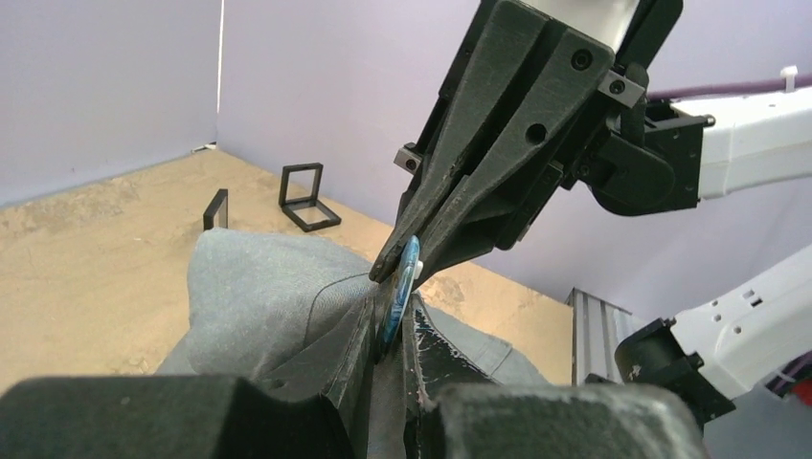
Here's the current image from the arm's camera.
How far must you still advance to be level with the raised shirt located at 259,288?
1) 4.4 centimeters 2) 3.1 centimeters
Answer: 2) 3.1 centimeters
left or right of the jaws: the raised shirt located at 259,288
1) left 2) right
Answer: 1) left
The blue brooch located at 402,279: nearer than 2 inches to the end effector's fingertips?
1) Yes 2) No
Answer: 1) Yes
